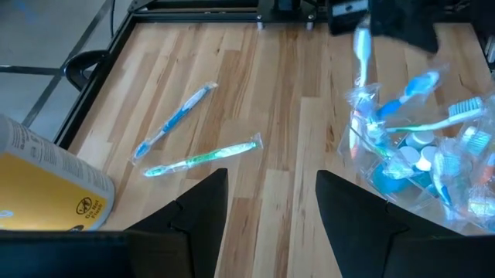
**Question:** For the white lid @ (46, 185) to stay on its side of the gripper but get farther away, must it move right or left in the camera's view?
**Answer:** Left.

**Question:** Passing an item from the spot of the upright toothbrush @ (361, 42) to the spot of the white lid @ (46, 185), which image direction does it move: right or left?
**Answer:** Left.

